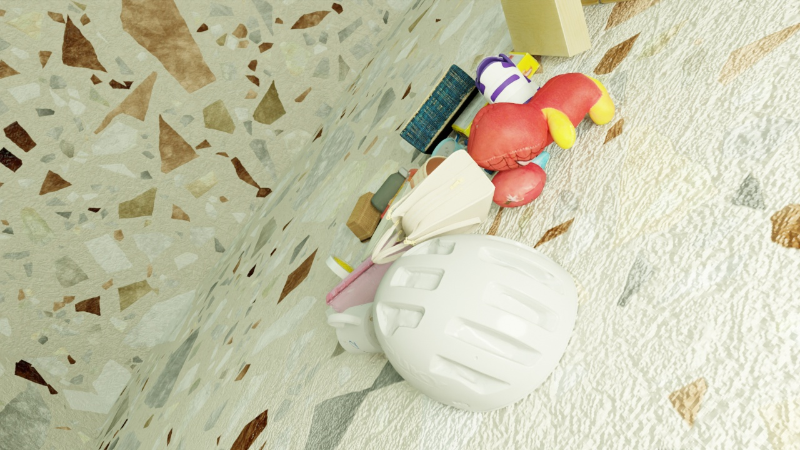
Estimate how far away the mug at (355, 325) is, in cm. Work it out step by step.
Endpoints: (350, 307), (360, 354)
Actual size ≈ 7.9 cm
Apparent size = √((360 - 350)² + (354 - 307)²) = 48 px
Focal length ≈ 570 px
Distance = focal length × actual size / apparent size = 570 × 7.9 / 48 = 93.8 cm
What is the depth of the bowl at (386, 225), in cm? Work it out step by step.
Endpoints: (408, 181), (364, 258)
Actual size ≈ 16.8 cm
Apparent size = √((408 - 364)² + (258 - 181)²) = 89 px
Distance = focal length × actual size / apparent size = 570 × 16.8 / 89 = 107.6 cm
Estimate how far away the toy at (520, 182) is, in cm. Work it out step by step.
Endpoints: (492, 182), (550, 155)
Actual size ≈ 9.8 cm
Apparent size = √((550 - 492)² + (182 - 155)²) = 64 px
Distance = focal length × actual size / apparent size = 570 × 9.8 / 64 = 87.3 cm
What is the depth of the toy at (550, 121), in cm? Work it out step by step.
Endpoints: (468, 154), (609, 94)
Actual size ≈ 22.4 cm
Apparent size = √((609 - 468)² + (154 - 94)²) = 153 px
Distance = focal length × actual size / apparent size = 570 × 22.4 / 153 = 83.5 cm
